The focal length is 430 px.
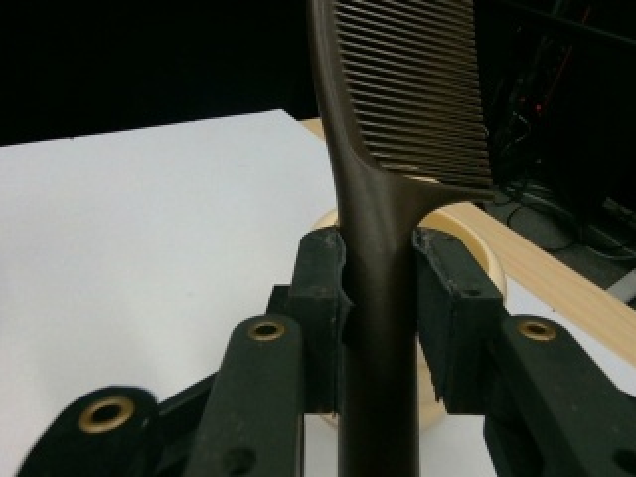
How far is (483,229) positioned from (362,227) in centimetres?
37.0

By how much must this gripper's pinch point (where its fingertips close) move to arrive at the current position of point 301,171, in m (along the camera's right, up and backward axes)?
(-0.032, 0.075, -0.333)

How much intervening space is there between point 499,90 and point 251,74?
1070mm

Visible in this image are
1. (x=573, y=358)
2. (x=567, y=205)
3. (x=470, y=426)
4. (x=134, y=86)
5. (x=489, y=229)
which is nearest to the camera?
(x=573, y=358)

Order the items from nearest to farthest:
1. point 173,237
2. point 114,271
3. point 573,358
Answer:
point 573,358
point 114,271
point 173,237

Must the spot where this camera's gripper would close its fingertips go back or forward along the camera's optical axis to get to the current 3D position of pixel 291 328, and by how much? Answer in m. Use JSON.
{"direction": "back", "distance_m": 0.042}

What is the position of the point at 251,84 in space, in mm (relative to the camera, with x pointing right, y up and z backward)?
(-168, 392, -1108)

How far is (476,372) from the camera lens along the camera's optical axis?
73mm

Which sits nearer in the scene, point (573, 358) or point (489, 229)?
point (573, 358)

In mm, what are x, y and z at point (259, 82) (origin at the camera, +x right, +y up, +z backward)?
(-151, 406, -1130)

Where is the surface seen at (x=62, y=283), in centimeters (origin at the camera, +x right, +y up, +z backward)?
(-16.9, -3.0, -29.4)

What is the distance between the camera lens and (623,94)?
136.9 centimetres

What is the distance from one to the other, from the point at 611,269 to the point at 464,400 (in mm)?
1737

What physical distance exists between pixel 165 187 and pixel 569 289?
1.219ft

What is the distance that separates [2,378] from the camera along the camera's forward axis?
9.36 inches

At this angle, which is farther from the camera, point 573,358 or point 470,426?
point 470,426

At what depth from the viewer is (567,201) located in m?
1.636

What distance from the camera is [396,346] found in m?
0.091

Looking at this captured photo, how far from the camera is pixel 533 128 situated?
5.725 ft

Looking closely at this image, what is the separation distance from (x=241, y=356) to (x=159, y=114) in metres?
0.940

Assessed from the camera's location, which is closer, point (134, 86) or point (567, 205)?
point (134, 86)

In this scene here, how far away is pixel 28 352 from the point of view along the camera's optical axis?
251 millimetres

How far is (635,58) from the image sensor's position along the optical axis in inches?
30.78

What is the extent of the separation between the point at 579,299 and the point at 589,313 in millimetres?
17

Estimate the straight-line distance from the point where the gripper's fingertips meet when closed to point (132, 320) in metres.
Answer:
0.215

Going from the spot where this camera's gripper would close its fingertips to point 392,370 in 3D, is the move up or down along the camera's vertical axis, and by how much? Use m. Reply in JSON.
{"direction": "down", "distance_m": 0.021}

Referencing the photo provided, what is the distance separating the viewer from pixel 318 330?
0.074 m
